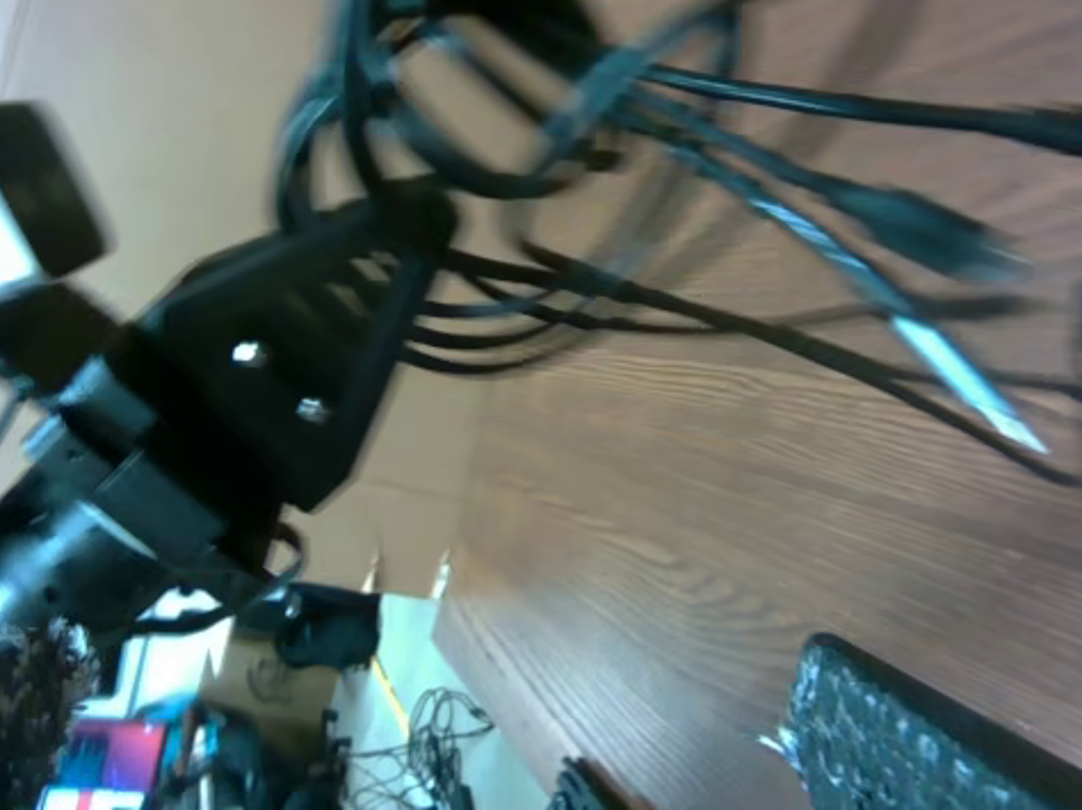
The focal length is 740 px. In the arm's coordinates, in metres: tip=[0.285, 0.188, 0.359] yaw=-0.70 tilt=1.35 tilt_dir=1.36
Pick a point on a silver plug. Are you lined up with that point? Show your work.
Silver plug: at (964, 395)
Where the gripper would land, going straight down: right of the picture
Offset right in the picture: about -0.089 m
Offset up in the picture: about 0.216 m
Picture right, in the arm's axes = (cos(yaw), sin(yaw)) = (cos(-0.70), sin(-0.70)) = (0.765, -0.644)
Picture up, in the arm's axes = (-sin(yaw), cos(yaw)) = (0.644, 0.765)
Move = offset right * picture right + offset up * picture up = -0.089 * (0.765, -0.644) + 0.216 * (0.644, 0.765) = (0.071, 0.223) m
Goal = tip + move = (0.285, 0.188) + (0.071, 0.223) = (0.356, 0.411) m
Distance to move = sqrt(0.071^2 + 0.223^2) = 0.234 m
Lined up (within 0.02 m)? 0.234 >= 0.02, so no
